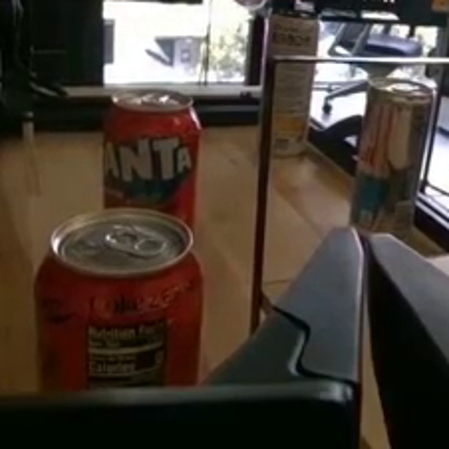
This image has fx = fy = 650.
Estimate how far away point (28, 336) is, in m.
0.379
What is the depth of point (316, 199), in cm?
61.7
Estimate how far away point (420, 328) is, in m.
0.071
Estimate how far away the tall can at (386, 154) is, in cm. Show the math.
Actual span ≈ 5.0 cm
Endpoints: (359, 150), (422, 161)
Span in the image = √((422 - 359)² + (161 - 150)²) = 64 px
Distance from the camera = focal length · actual span / span in the image = 650 · 5.0 / 64 = 50.8 cm
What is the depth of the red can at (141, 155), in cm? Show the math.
Actual span ≈ 6.1 cm
Endpoints: (103, 153), (196, 159)
Span in the image = √((196 - 103)² + (159 - 153)²) = 93 px
Distance from the camera = focal length · actual span / span in the image = 650 · 6.1 / 93 = 42.6 cm
